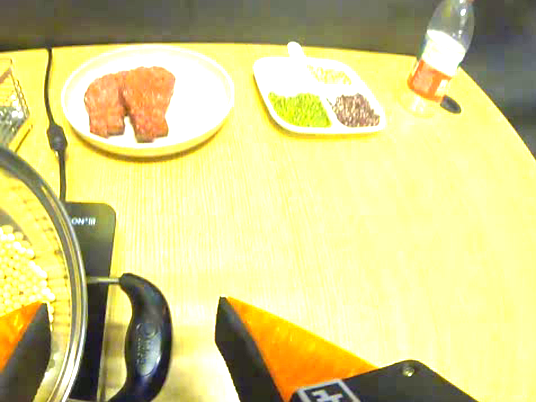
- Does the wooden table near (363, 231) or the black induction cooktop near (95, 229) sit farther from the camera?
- the wooden table
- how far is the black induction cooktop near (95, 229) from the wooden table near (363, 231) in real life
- That's roughly 0.290 m.
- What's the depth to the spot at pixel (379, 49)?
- 0.645 m.
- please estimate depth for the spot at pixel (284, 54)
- Approximately 0.589 m.
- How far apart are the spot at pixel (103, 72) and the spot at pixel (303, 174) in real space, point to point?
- ~0.322 m
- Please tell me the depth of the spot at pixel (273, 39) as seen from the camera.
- About 0.585 m.
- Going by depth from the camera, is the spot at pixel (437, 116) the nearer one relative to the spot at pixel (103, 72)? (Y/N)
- N
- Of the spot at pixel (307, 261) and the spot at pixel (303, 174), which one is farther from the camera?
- The spot at pixel (303, 174) is farther.
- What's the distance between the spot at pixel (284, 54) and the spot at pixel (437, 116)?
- Just about 0.305 m.
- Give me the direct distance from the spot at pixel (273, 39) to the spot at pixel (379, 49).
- That's roughly 0.225 m.
